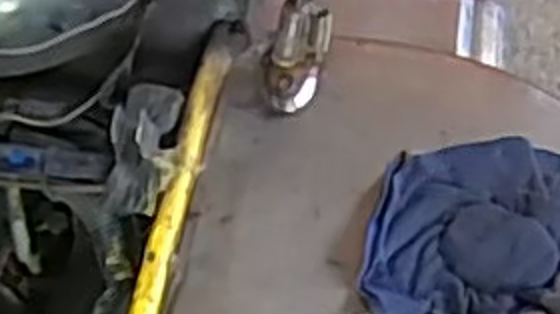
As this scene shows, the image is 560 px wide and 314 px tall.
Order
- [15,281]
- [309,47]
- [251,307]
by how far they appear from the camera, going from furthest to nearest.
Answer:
1. [15,281]
2. [309,47]
3. [251,307]

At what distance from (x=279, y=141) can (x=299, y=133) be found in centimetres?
1.3

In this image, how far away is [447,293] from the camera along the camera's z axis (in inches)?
23.06

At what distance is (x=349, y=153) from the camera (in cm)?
66.7

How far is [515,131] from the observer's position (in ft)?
2.160

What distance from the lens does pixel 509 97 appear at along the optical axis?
26.78 inches

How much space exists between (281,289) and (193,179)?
93mm

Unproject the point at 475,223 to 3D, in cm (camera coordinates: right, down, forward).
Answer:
(10.8, 3.7, 61.1)

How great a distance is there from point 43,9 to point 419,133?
24.1 centimetres

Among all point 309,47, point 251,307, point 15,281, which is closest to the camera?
point 251,307

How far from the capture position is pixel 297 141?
0.680 m

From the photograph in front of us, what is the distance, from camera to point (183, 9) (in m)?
0.740

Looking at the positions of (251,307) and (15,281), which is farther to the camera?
(15,281)

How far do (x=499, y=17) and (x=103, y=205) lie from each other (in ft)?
2.035

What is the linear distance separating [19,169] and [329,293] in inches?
8.24

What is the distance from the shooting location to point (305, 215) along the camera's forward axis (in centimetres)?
63.9

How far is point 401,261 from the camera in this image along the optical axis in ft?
1.980

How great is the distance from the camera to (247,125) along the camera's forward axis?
689 mm

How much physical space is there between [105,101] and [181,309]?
0.164 meters

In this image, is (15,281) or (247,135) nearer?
(247,135)

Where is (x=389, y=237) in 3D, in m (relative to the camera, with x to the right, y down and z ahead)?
(0.060, 0.044, 0.615)

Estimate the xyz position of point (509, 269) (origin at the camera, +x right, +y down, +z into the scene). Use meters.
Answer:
(0.123, 0.060, 0.588)
